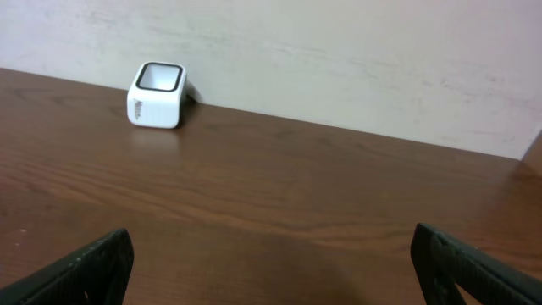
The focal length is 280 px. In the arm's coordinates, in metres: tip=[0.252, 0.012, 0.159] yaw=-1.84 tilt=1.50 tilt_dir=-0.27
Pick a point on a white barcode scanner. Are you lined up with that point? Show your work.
White barcode scanner: at (157, 92)
Spot straight below the gripper: below the image
Gap right in the image ≈ -0.182 m
Gap up in the image ≈ 0.380 m
Image right, in the arm's axes = (cos(yaw), sin(yaw)) = (cos(-1.84), sin(-1.84)) = (-0.266, -0.964)
Image up, in the arm's axes = (-sin(yaw), cos(yaw)) = (0.964, -0.266)
Move = gap right · image right + gap up · image up = -0.182 · (-0.266, -0.964) + 0.380 · (0.964, -0.266) = (0.415, 0.074) m
New position = tip + move = (0.252, 0.012) + (0.415, 0.074) = (0.667, 0.086) m
Length of the move = √(0.415² + 0.074²) = 0.422 m
Lined up (within 0.02 m)? 0.422 ≥ 0.02, so no
